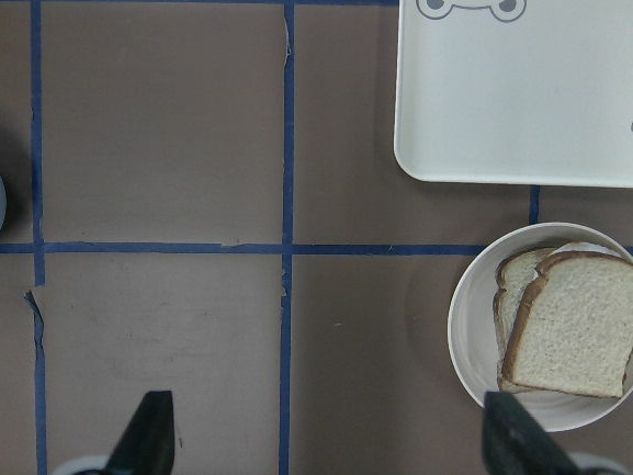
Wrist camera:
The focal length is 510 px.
If you had to point to where the plate near (558, 411) is, would you point right or left of centre? right
After spinning the image a full circle, would the plate near (558, 411) lie left or right of centre? right
